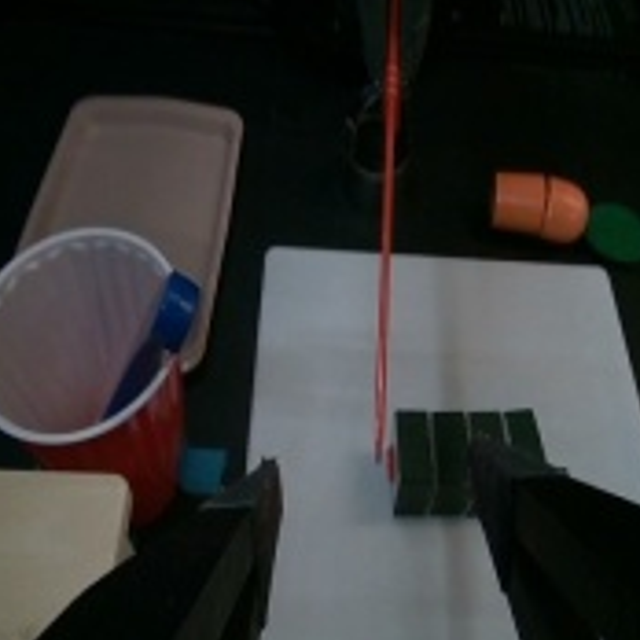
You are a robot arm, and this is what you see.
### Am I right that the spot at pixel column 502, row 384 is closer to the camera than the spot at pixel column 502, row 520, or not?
Nope

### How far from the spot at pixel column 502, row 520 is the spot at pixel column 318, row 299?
About 13.0 inches

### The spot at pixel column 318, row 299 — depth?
About 17.5 inches

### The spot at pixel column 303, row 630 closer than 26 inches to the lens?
Yep

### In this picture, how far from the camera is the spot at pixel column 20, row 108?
About 22.6 inches

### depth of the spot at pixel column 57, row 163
About 20.3 inches

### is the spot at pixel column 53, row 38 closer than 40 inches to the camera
Yep

